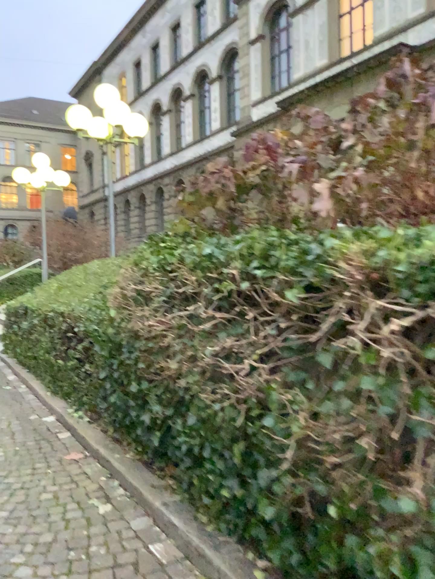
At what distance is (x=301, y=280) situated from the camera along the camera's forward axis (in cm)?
194

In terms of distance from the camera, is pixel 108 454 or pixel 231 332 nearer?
pixel 231 332

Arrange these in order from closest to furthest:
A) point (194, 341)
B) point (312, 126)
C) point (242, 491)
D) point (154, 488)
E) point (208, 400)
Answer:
point (242, 491) < point (208, 400) < point (194, 341) < point (154, 488) < point (312, 126)

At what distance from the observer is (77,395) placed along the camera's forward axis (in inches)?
178

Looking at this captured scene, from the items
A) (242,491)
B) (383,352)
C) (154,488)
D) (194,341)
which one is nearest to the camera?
(383,352)

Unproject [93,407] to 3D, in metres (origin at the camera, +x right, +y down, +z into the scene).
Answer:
(-1.10, 1.11, 4.28)

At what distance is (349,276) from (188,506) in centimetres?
161

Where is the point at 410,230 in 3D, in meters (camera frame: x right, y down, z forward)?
(0.75, -0.20, 1.86)

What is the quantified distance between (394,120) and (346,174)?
38 cm

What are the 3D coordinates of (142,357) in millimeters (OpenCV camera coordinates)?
(-484, 488, 3146)

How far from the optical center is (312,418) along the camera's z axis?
81.0 inches

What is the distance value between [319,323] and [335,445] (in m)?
0.46

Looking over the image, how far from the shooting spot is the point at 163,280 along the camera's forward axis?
314 cm

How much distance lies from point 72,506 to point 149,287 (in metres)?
1.43

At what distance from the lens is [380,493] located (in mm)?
1570

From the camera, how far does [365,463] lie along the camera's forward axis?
5.42 feet

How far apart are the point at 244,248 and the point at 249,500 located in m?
1.21

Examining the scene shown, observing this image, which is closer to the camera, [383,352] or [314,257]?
[383,352]

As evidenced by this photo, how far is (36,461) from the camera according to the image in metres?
3.57

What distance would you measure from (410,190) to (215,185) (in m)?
1.24

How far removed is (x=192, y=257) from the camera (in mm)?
2809

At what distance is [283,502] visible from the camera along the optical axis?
6.59ft
